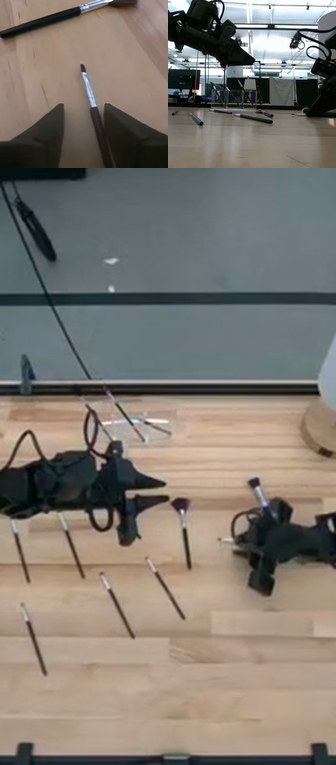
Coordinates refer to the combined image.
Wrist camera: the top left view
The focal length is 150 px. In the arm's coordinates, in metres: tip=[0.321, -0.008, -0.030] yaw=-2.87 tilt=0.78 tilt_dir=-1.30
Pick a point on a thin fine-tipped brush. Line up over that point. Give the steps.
Thin fine-tipped brush: at (87, 86)
Going straight down, the gripper lands at: (85, 110)
Error right in the picture ~ 0.000 m
Error up in the picture ~ 0.011 m
Picture right, in the arm's axes = (cos(yaw), sin(yaw)) = (cos(-2.87), sin(-2.87)) = (-0.963, -0.268)
Picture up, in the arm's axes = (-sin(yaw), cos(yaw)) = (0.268, -0.963)
Move = error right * picture right + error up * picture up = 0.000 * (-0.963, -0.268) + 0.011 * (0.268, -0.963) = (0.003, -0.011) m
New position = tip + move = (0.321, -0.008) + (0.003, -0.011) = (0.324, -0.019) m
Distance to move = sqrt(0.003**2 + (-0.011)**2) = 0.011 m
Lined up to begin with (within 0.02 m)? 0.011 < 0.02, so yes
